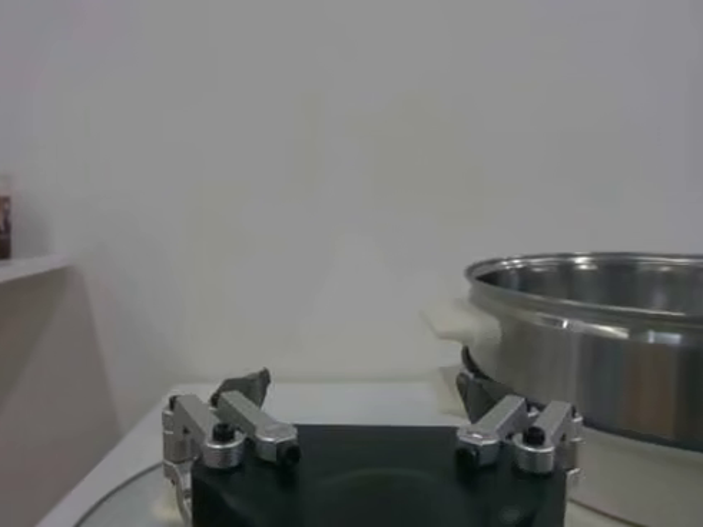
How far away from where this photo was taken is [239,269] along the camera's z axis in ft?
2.321

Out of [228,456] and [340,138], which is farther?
[340,138]

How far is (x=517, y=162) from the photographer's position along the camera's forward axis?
26.52 inches

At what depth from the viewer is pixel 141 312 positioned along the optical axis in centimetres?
72.4

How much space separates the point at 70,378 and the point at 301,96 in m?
0.571

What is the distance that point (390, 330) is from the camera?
2.343 feet

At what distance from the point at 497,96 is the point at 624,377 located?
496mm

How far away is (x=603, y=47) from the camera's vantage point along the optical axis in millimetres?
650

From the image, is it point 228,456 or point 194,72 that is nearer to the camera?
point 228,456

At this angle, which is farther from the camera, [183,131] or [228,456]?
[183,131]

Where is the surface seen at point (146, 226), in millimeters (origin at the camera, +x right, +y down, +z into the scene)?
(-306, -54, 702)

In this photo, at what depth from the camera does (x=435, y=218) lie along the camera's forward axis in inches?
27.08

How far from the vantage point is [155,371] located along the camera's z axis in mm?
739

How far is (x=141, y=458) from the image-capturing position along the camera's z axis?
1.728ft

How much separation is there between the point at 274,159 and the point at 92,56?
29.6cm

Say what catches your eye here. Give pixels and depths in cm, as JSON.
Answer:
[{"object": "steamer", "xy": [646, 345], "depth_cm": 25.8}]

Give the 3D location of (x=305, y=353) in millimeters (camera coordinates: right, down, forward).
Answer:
(-71, 137, 724)

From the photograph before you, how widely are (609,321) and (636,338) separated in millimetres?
16
